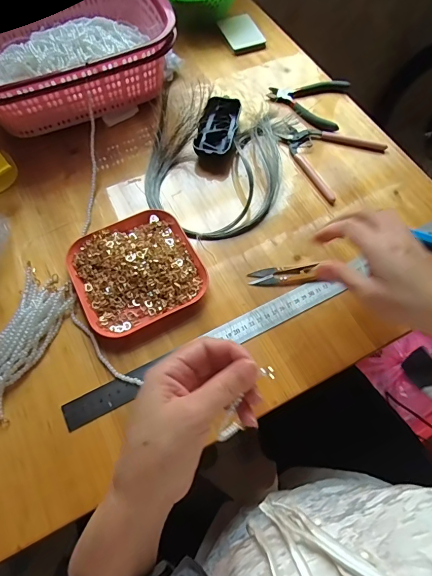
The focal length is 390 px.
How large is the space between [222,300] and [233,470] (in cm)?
56.7

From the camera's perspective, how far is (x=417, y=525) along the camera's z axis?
21.4 cm

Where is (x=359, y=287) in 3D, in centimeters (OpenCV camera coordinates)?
(12.5, 0.0, 33.4)

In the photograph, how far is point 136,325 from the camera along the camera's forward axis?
0.432 meters

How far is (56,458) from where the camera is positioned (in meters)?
0.377

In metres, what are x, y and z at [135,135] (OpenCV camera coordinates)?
(-0.120, -0.229, 0.577)

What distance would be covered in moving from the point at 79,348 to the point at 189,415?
22.8cm

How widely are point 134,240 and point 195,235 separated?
7.6 centimetres

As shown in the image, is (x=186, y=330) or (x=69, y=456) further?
(x=186, y=330)

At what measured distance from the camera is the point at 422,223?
50.0 cm

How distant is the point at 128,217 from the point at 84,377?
0.217 meters

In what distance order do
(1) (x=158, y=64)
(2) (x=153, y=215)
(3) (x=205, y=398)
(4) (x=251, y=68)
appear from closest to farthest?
(3) (x=205, y=398)
(2) (x=153, y=215)
(1) (x=158, y=64)
(4) (x=251, y=68)

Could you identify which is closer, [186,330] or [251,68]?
[186,330]

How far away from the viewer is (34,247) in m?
0.486

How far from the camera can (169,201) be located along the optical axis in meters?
0.518

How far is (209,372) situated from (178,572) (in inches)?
5.11

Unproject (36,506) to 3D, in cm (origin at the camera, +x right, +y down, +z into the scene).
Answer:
(-16.8, 20.5, 36.0)

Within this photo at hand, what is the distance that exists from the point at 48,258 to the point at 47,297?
6.5 cm

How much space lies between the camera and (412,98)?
49.19 inches

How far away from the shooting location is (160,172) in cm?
53.3

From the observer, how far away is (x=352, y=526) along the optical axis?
0.241 meters

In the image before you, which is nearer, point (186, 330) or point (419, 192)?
point (186, 330)

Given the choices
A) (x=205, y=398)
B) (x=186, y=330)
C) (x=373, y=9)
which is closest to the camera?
(x=205, y=398)
